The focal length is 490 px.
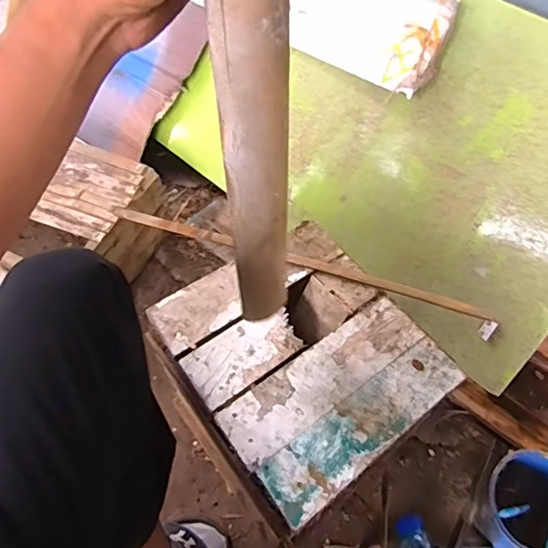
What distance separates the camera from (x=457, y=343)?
905mm

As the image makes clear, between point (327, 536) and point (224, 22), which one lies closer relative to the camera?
point (224, 22)

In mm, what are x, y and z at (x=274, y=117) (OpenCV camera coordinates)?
(2, -122, 384)

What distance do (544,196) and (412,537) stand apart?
607 millimetres

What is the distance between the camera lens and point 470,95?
2.832 feet

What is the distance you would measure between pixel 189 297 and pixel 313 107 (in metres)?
0.57

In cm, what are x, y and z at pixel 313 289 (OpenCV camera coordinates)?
(6.1, 2.3, 73.0)

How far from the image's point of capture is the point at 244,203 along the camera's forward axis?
442 mm

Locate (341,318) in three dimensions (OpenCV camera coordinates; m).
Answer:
(0.098, 0.063, 0.693)

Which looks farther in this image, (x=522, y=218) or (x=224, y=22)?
(x=522, y=218)

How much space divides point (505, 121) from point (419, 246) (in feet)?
0.90

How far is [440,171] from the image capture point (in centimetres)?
90.1

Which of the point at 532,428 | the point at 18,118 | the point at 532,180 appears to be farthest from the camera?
the point at 532,428

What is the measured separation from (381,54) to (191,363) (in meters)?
0.66

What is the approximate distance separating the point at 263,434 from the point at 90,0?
47.3 centimetres

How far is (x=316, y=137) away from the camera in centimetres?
108.6

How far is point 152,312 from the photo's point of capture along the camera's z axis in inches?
27.18

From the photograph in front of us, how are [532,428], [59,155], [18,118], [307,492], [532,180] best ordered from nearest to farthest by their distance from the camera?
[18,118], [59,155], [307,492], [532,180], [532,428]

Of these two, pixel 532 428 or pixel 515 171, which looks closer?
pixel 515 171

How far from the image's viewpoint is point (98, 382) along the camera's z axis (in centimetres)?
50.8

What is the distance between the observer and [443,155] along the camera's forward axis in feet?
2.96

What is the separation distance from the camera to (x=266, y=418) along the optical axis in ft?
2.00

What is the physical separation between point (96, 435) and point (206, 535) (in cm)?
41.5
